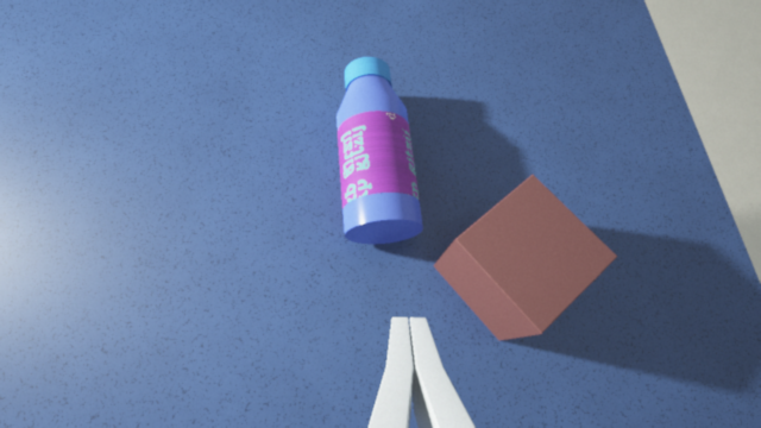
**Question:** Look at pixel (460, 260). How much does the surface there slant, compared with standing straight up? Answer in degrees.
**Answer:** 0

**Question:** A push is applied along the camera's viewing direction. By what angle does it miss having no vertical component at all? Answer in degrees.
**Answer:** 69

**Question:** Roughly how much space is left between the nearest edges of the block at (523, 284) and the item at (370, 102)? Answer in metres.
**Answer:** 0.018

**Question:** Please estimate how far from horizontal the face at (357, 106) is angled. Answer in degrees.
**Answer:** 27

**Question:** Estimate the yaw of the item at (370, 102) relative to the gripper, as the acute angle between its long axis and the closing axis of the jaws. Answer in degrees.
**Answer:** 83

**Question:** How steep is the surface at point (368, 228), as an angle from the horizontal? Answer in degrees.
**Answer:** 90

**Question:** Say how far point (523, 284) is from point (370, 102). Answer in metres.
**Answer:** 0.128

